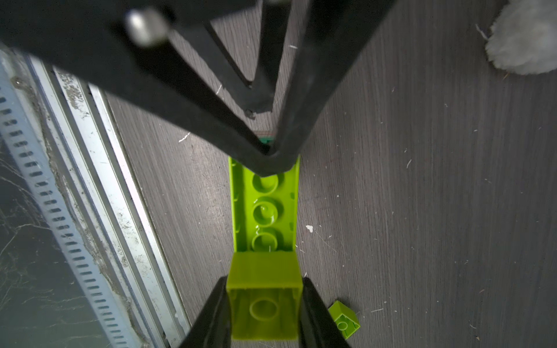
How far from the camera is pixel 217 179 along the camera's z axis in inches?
8.90

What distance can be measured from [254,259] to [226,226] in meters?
0.160

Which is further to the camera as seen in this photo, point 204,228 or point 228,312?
point 204,228

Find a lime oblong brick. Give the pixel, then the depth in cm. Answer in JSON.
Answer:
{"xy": [265, 211], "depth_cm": 9.5}

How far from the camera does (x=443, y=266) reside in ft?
0.811

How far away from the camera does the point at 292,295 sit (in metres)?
0.084

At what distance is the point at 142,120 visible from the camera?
8.36 inches

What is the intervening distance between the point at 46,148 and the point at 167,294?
22.0 cm

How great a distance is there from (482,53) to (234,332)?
0.294m

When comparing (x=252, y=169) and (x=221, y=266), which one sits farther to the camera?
(x=221, y=266)

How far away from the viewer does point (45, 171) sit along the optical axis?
22.6 centimetres

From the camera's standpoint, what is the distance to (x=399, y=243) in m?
0.240

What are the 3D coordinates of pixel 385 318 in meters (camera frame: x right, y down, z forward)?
(0.163, 0.186, 0.272)

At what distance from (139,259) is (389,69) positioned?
0.358 meters

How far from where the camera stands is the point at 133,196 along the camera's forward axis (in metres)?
0.236

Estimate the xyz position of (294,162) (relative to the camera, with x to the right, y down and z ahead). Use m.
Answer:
(0.011, -0.005, 0.080)

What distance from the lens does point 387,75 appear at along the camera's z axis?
19.2 centimetres

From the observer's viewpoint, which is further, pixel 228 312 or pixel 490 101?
pixel 490 101

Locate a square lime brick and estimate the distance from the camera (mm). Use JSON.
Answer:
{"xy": [265, 301], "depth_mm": 88}
